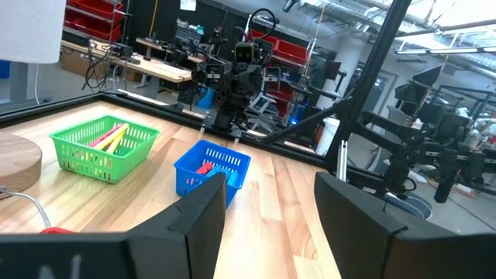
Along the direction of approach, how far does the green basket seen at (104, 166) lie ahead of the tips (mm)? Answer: Approximately 246 millimetres.
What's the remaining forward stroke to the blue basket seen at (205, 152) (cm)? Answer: 40 centimetres or so.
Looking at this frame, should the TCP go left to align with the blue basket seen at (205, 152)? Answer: yes
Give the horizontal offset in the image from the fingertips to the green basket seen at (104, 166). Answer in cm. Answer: Around 23 centimetres left.
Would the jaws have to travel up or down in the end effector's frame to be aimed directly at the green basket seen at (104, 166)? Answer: The gripper should go down.
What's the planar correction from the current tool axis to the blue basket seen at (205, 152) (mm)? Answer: You'd move 107 millimetres left and 149 millimetres down.
